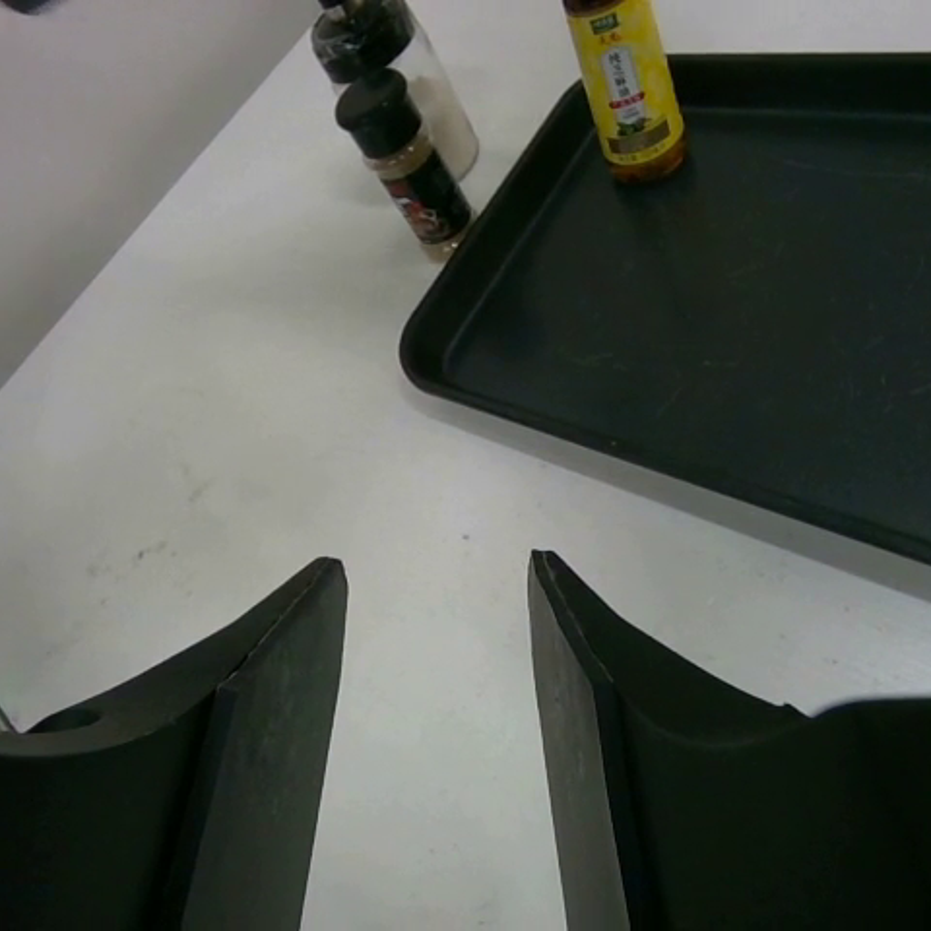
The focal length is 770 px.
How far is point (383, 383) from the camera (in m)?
0.430
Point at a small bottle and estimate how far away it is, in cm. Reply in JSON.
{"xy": [377, 111], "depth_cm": 37.4}
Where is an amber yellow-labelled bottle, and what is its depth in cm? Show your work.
Location: (627, 78)
Edges: (589, 96), (669, 74)
Span in the image = √((669 - 589)² + (96 - 74)²) = 83 px
Physical span ≈ 4.0 cm
Distance from the camera = focal length × physical span / span in the image = 770 × 4.0 / 83 = 37.1 cm
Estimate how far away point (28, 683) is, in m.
0.436
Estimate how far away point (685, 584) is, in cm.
30.3
